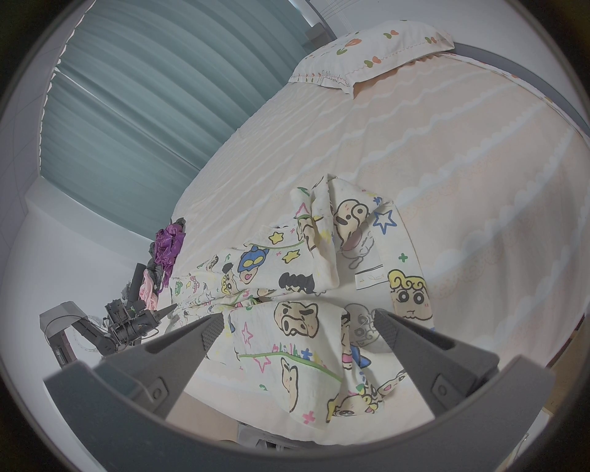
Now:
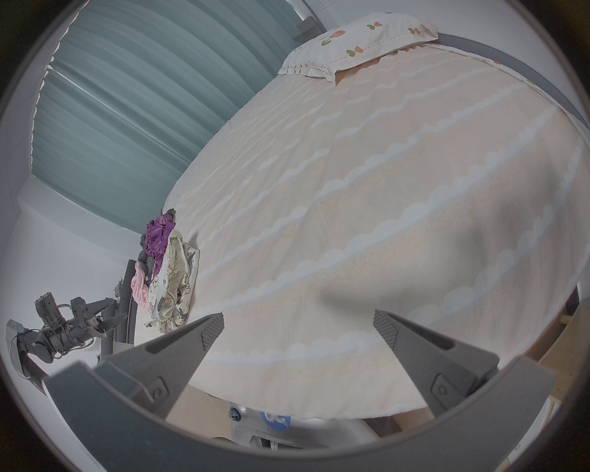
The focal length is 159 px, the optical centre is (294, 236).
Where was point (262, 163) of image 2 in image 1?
[279, 181]
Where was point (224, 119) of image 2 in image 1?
[234, 127]
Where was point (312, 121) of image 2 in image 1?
[333, 138]
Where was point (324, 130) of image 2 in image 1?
[347, 150]
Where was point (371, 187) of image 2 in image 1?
[404, 225]
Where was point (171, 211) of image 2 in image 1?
[181, 220]
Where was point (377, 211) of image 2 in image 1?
[411, 253]
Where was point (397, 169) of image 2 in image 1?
[430, 206]
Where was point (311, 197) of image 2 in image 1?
hidden
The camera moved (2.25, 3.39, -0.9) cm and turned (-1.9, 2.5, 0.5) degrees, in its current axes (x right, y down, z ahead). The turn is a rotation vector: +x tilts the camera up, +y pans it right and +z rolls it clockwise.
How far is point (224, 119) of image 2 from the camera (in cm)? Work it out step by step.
Same point in image 1: (234, 127)
Lens distortion: too large to triangulate
Estimated depth ~ 116.5 cm
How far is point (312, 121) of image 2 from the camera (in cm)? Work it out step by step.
Same point in image 1: (333, 138)
Lens distortion: too large to triangulate
Estimated depth ~ 26.4 cm
